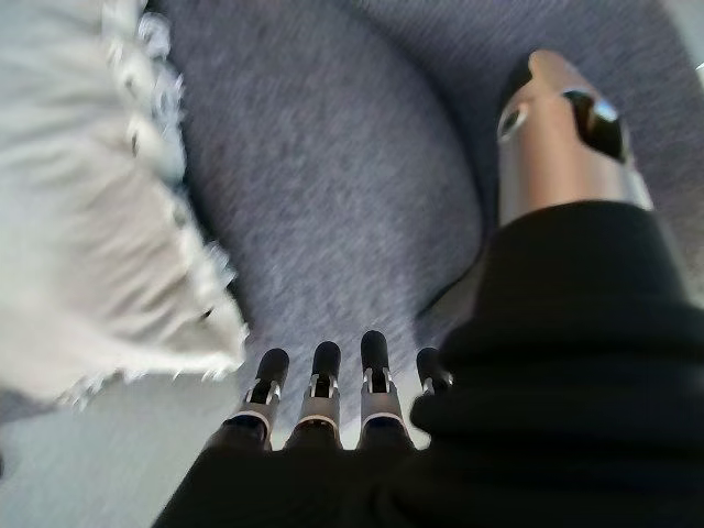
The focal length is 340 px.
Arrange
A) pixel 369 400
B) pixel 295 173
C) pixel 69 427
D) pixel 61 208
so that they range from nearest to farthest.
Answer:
pixel 369 400, pixel 61 208, pixel 295 173, pixel 69 427

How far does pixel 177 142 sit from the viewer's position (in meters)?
0.349

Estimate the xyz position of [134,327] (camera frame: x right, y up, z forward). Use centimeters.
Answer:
(-16.8, -4.7, 26.4)

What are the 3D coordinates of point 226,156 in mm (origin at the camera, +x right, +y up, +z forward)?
(-120, 106, 327)

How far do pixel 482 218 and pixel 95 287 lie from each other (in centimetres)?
68.2

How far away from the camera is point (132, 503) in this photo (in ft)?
1.693

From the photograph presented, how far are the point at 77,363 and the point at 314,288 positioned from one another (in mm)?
225

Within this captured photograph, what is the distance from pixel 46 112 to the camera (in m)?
0.262

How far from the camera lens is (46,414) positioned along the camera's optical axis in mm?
472

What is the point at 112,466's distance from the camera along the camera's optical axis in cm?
51.0

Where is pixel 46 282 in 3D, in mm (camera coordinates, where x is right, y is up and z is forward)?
(-232, -12, 258)

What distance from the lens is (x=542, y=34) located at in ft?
2.043

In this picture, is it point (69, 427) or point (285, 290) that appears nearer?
point (285, 290)

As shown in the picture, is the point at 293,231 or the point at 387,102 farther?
the point at 387,102

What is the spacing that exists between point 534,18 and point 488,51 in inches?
3.27

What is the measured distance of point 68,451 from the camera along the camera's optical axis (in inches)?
18.86

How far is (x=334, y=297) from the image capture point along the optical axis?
355 millimetres

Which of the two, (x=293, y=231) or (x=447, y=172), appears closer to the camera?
(x=293, y=231)

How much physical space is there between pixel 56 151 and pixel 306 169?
20.8 cm

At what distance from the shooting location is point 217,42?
0.337 meters

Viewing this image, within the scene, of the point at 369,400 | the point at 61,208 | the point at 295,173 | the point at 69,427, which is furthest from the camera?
the point at 69,427

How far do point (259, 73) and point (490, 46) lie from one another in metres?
0.505

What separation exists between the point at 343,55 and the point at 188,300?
39.8cm
